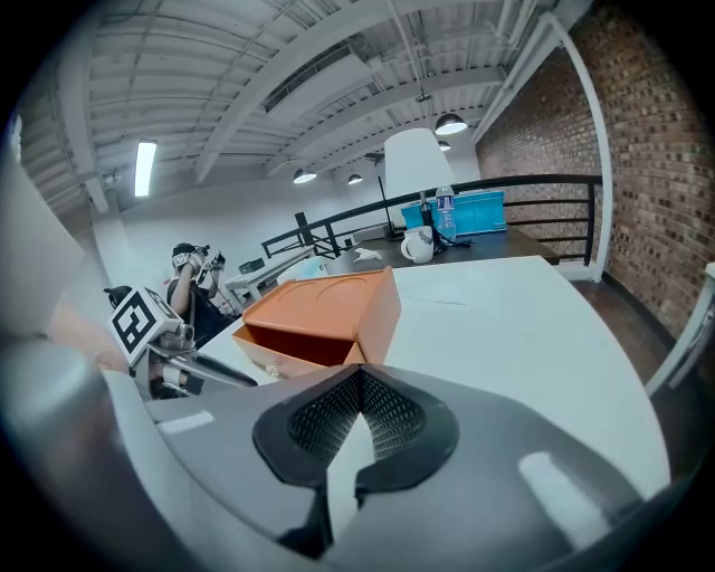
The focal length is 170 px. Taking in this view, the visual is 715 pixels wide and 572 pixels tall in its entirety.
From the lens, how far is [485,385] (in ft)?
0.43

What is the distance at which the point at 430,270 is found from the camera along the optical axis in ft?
1.27

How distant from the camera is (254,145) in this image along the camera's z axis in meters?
2.72

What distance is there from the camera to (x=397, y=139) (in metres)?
0.39

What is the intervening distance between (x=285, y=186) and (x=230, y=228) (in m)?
2.05

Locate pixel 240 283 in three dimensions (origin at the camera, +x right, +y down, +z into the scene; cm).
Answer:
(-93.6, -0.5, 118.0)

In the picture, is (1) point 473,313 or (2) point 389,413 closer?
(2) point 389,413

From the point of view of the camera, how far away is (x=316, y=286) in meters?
0.31

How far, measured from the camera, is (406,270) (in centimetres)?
43.2

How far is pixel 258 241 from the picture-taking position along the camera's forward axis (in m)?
3.67

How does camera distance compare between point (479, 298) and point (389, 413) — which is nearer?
point (389, 413)

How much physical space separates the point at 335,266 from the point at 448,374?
575 millimetres

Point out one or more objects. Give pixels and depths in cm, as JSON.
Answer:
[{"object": "box", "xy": [325, 313], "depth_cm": 21.8}]

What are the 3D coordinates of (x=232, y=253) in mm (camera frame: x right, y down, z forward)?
(-2782, -681, 3198)

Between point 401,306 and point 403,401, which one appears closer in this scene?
point 403,401

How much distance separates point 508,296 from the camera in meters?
0.22

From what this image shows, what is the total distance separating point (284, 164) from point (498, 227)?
4.75m

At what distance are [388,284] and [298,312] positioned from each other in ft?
0.45
